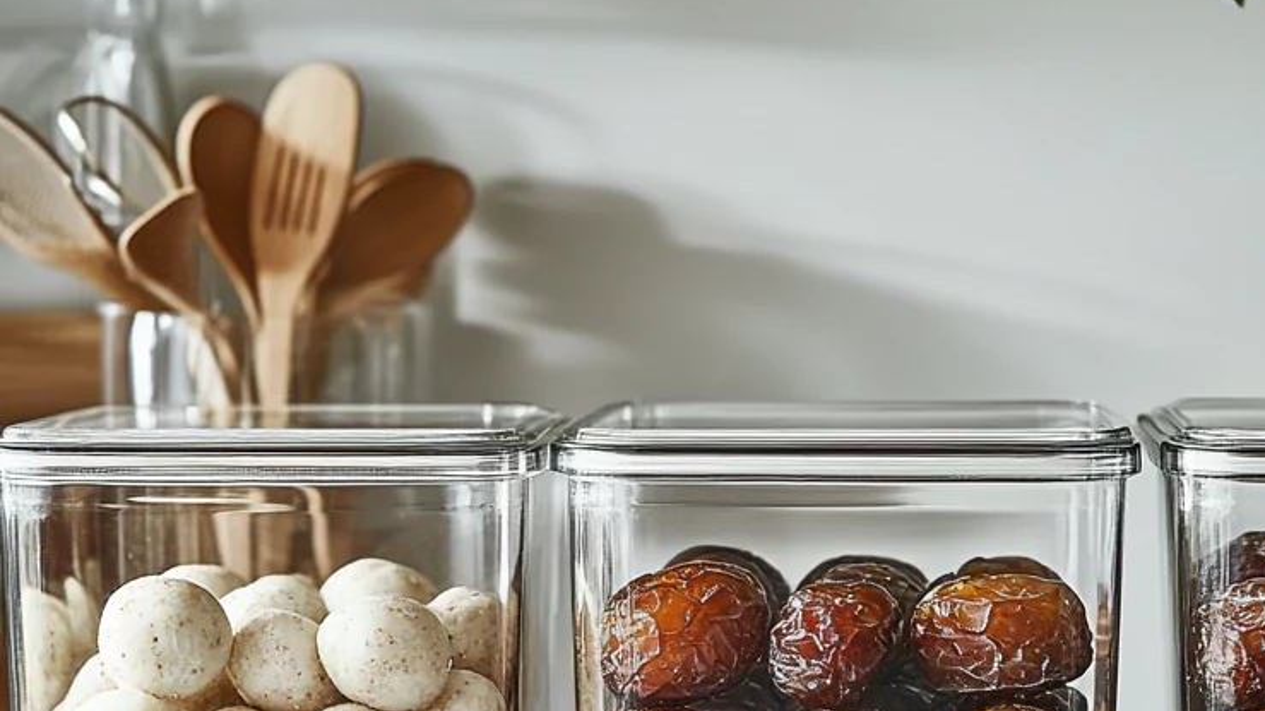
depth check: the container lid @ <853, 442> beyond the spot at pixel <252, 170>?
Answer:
No
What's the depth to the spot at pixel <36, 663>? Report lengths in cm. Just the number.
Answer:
81.5
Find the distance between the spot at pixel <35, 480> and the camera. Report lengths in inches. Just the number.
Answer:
31.9
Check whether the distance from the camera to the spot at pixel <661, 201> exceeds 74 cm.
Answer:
Yes
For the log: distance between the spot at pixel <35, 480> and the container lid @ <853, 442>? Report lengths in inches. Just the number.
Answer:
8.4
